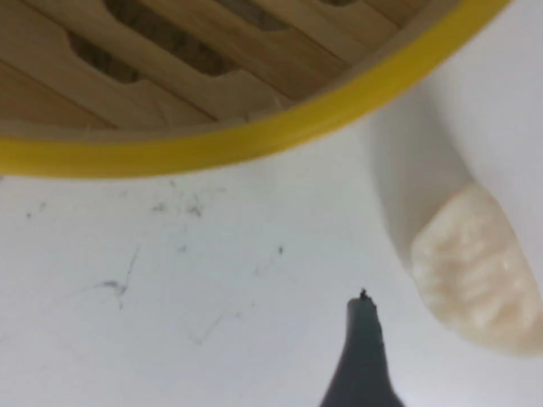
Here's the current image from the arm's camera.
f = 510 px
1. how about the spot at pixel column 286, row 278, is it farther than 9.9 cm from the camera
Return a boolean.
True
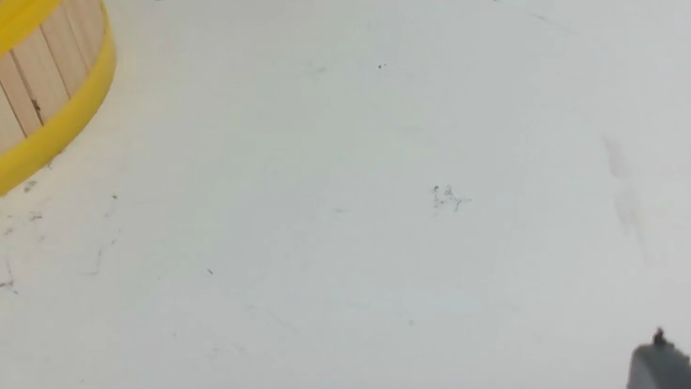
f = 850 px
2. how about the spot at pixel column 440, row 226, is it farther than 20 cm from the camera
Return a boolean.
True
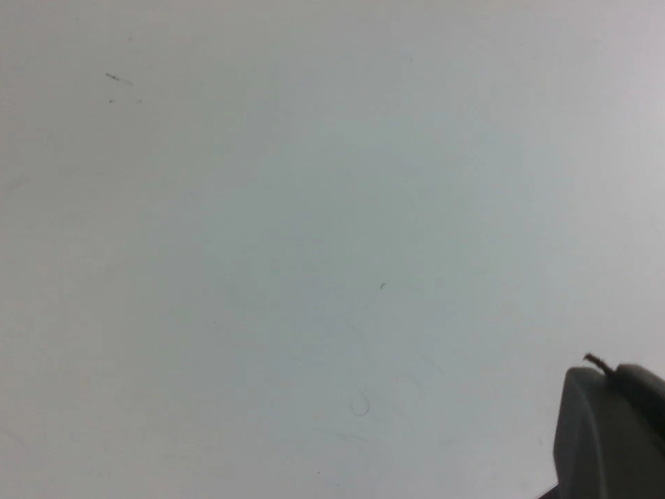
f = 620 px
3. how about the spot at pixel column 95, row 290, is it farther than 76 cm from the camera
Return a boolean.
False
